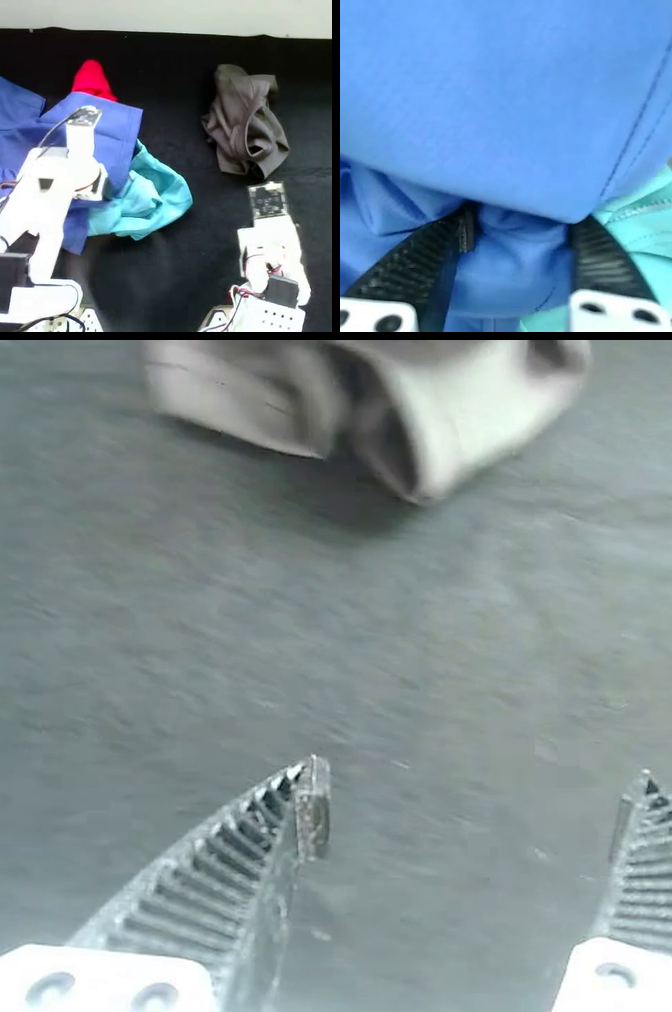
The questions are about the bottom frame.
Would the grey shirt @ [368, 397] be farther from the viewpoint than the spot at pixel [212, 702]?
yes
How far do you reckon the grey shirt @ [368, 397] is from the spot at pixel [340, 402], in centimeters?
0.8
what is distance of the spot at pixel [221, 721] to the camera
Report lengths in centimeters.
15.5
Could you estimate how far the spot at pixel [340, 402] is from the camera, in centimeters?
17.9
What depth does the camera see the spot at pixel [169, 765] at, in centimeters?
15.0
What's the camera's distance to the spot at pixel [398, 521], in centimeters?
17.8
